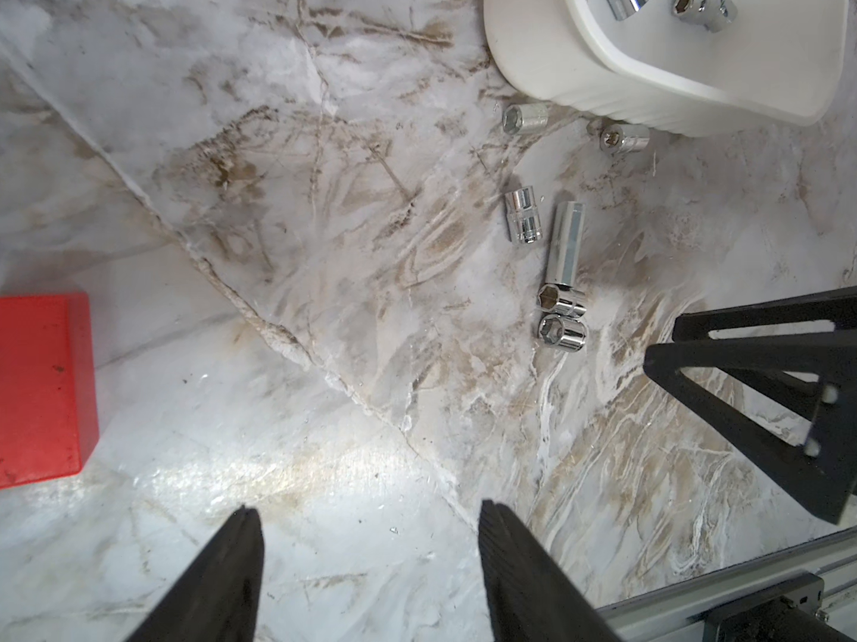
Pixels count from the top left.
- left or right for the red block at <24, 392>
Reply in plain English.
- Should be left.
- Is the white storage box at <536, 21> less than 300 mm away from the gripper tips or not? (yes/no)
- Yes.
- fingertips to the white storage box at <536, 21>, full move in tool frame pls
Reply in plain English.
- Shift 74 mm to the right, 111 mm up and 151 mm forward.
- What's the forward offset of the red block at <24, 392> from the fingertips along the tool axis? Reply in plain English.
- About 39 mm, forward only.
